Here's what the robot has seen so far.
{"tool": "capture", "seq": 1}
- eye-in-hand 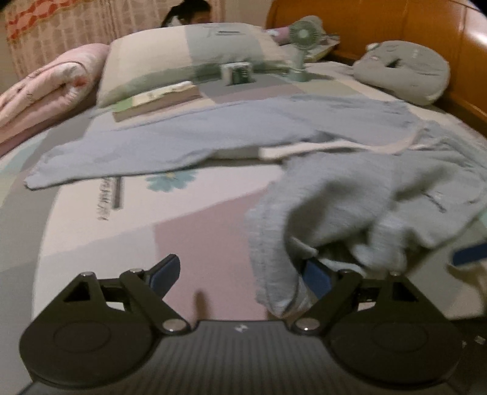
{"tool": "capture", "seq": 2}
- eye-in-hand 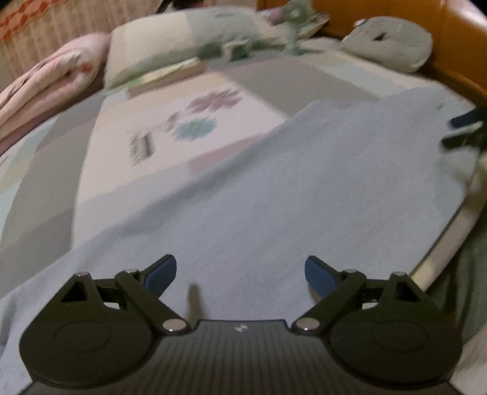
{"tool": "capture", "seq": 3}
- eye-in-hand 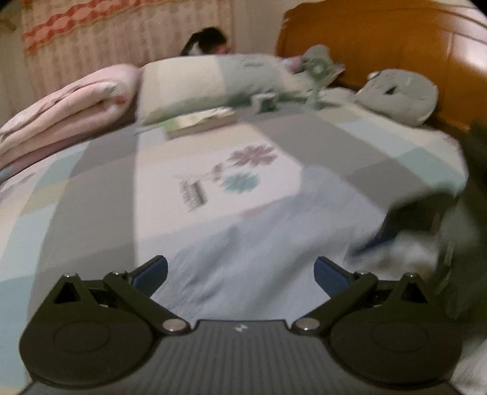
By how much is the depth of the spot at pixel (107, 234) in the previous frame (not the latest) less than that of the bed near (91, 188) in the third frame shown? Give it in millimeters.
273
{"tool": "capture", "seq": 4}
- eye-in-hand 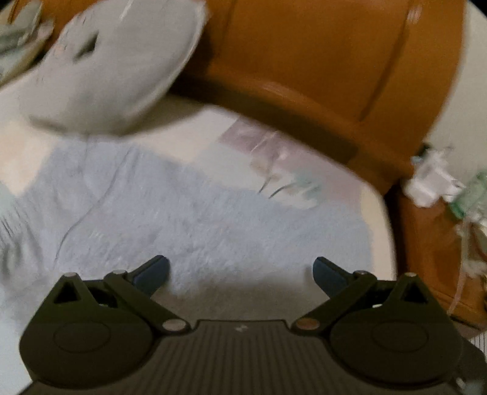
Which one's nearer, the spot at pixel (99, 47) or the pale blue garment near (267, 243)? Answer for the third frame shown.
pale blue garment near (267, 243)
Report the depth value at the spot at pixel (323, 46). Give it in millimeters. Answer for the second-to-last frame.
1087
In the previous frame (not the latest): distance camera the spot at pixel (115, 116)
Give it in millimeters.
812
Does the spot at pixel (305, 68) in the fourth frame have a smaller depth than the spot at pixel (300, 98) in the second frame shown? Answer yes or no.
Yes
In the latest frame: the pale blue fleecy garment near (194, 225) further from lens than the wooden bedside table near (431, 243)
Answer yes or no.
No
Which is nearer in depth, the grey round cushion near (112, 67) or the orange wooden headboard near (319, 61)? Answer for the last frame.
grey round cushion
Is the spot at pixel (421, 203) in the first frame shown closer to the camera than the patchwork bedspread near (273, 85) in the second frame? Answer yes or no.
Yes
